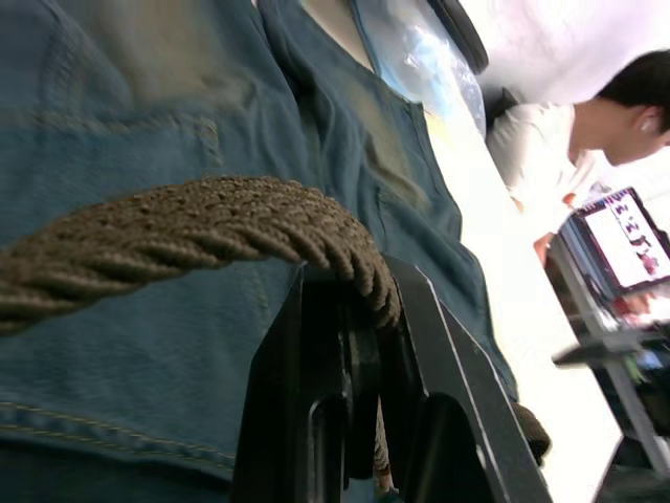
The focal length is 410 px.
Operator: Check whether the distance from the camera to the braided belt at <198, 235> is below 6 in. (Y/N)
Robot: Y
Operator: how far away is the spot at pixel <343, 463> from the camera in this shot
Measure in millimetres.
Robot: 61 mm
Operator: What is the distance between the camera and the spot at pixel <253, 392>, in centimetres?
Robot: 6.1 cm
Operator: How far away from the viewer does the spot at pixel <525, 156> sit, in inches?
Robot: 38.2 in
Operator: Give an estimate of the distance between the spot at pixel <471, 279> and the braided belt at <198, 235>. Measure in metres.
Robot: 0.399 m
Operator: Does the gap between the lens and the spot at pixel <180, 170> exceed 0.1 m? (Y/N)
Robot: Y
